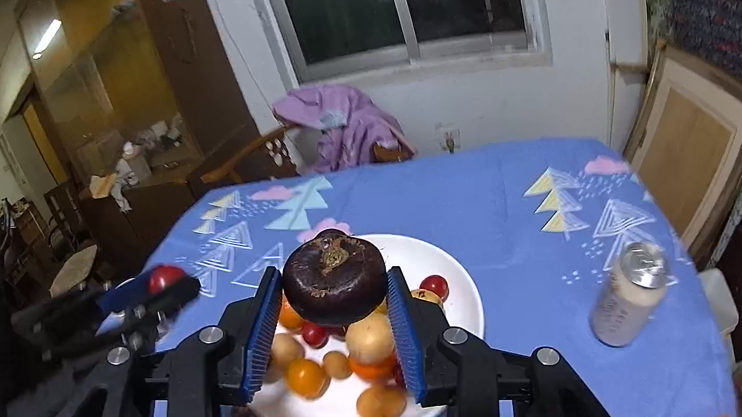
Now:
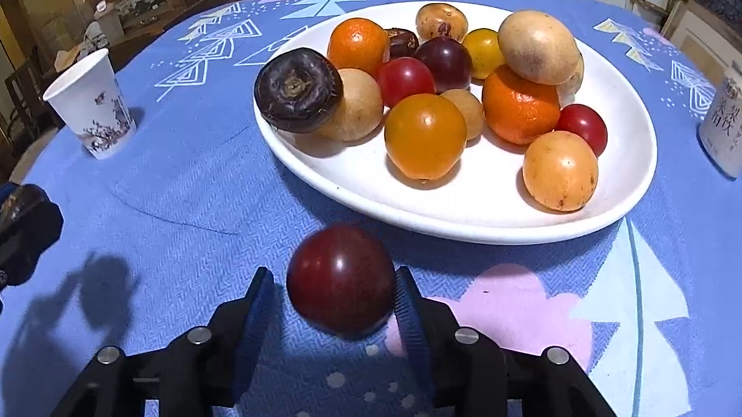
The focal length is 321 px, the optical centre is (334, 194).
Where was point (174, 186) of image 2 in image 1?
hidden
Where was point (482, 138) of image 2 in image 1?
[352, 375]
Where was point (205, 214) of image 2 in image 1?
hidden
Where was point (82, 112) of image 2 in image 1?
hidden
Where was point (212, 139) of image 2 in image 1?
hidden
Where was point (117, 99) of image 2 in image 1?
hidden
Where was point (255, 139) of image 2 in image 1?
hidden
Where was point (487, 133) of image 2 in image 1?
[359, 368]
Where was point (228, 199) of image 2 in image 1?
hidden
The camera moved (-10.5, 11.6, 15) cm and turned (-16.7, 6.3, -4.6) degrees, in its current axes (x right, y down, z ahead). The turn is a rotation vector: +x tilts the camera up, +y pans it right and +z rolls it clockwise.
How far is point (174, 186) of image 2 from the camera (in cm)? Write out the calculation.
Match in image 1: hidden, so can't triangulate
Depth by eye ≈ 19.0 cm
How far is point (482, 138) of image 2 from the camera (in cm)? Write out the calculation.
Match in image 1: (352, 375)
Lens distortion: too large to triangulate
Depth by eye ≈ 16.3 cm
